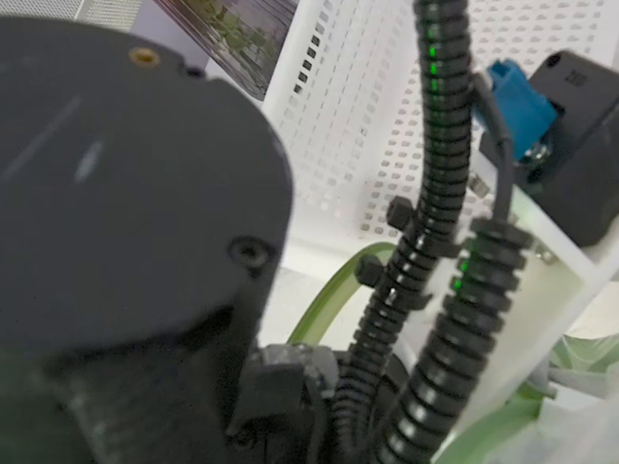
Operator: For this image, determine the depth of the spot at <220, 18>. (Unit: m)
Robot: I'd estimate 0.542 metres.
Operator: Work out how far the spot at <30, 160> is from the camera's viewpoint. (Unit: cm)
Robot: I'd estimate 7.3 centimetres.
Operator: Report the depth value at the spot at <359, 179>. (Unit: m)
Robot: About 0.489 metres.
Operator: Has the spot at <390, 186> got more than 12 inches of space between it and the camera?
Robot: Yes.
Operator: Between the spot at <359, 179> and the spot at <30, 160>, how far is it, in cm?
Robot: Around 42.6 centimetres, point to point.
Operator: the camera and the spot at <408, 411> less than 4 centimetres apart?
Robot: No.
